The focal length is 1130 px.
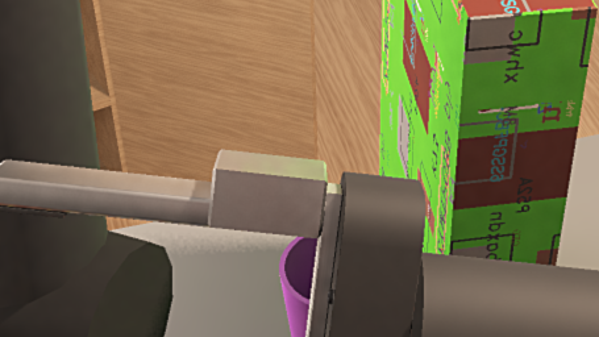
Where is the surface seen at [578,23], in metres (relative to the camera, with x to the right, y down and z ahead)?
(0.118, -0.062, 0.472)

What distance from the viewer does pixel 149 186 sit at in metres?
0.377

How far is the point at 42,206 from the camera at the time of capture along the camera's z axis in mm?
370

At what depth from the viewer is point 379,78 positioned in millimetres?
2303

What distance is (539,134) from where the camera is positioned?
510 millimetres

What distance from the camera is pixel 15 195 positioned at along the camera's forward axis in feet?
1.212

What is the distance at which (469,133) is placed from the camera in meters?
0.504

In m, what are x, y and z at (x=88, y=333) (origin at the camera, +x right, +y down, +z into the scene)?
(-0.095, 0.075, 0.525)

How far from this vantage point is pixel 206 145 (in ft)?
6.137

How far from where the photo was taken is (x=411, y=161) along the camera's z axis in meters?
0.632
